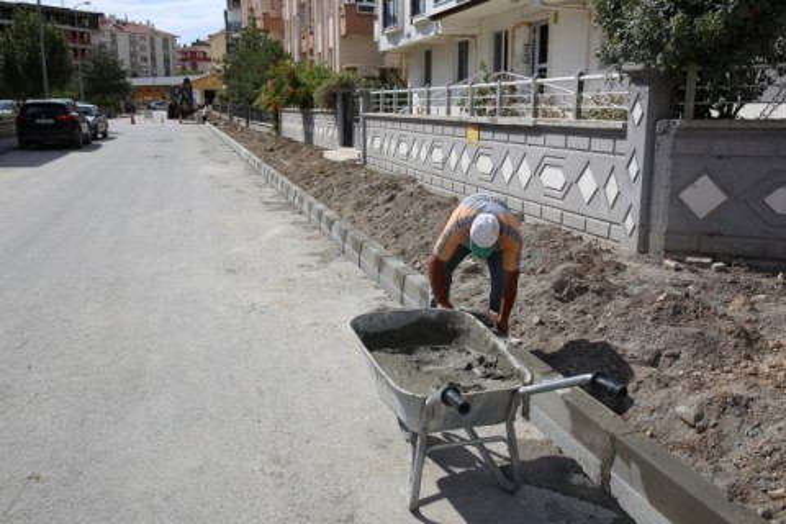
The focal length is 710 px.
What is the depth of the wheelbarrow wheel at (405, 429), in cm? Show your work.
Opposite edges: (396, 420), (413, 439)
Physical size ≈ 14.4 cm
Apparent size = √((413 − 396)² + (439 − 420)²) = 25 px
Distance from the camera = focal length × physical size / apparent size = 710 × 14.4 / 25 = 409.0 cm
